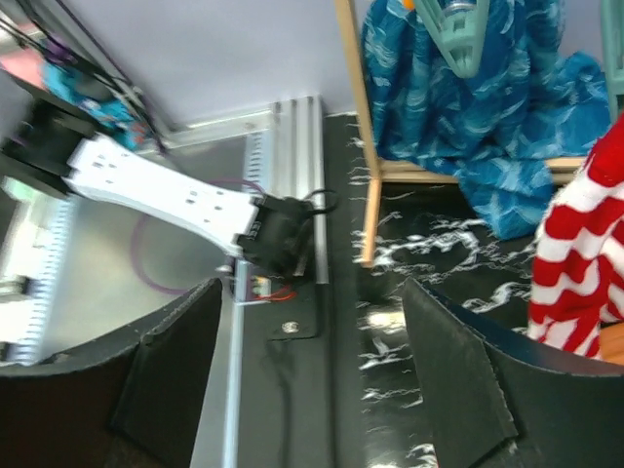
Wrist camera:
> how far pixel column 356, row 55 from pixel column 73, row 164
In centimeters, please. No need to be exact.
30
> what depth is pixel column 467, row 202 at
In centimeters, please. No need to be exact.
52
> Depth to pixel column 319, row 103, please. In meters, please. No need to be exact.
0.65
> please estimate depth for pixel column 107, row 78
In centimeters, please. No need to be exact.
58
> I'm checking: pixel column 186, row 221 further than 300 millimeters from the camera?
yes
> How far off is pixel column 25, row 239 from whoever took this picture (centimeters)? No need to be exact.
68
